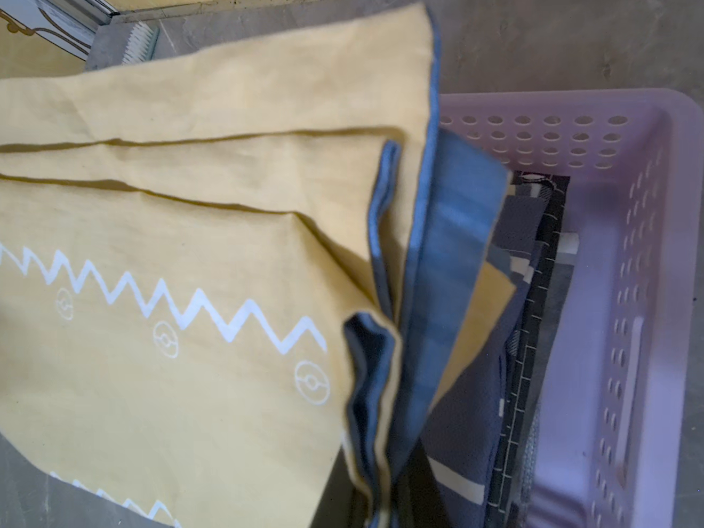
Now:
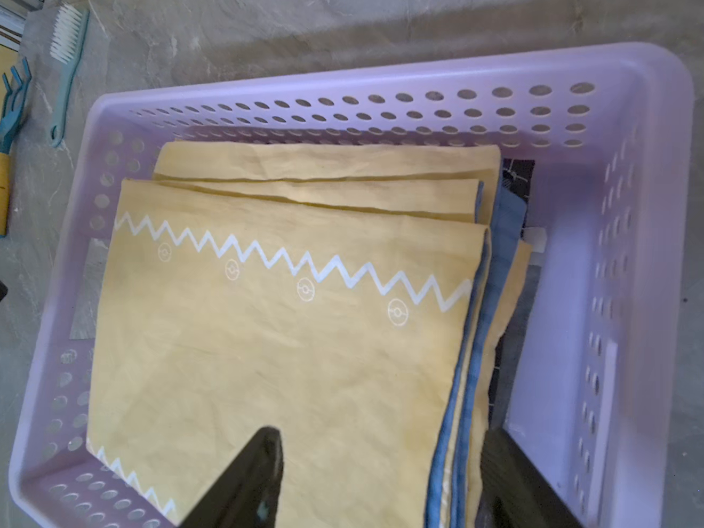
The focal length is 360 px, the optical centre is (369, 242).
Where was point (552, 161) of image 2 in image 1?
[585, 179]
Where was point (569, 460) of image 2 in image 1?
[594, 430]
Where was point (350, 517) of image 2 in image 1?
hidden
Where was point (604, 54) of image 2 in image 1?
[637, 95]
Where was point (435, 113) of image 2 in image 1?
[492, 133]
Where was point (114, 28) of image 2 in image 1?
[182, 45]
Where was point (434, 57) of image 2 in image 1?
[481, 89]
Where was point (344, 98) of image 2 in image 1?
hidden
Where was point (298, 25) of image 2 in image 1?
hidden
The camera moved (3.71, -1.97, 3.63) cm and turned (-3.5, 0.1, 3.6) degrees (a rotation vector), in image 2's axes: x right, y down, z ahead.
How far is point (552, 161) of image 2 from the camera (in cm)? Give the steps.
Match in image 1: (585, 179)
Lens distortion: small
Corrected for the turn = (585, 179) rotated by (3.5, -0.1, -3.6) degrees = (582, 142)
Parallax in x = 582 - 552 = 30 px
Pixels from centre = 582 - 369 = 213 px
Depth = (focal length * move right - pixels from centre * move ahead) / parallax = (360 * 3.71 - 213 * 3.63) / 30 = (1335.6 - 773.19) / 30 = 562.41 / 30 = 18.7 cm
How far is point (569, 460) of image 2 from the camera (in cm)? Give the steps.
Match in image 1: (594, 430)
Lens distortion: small, but non-square pixels can throw off triangulation
Depth ~ 18.3 cm
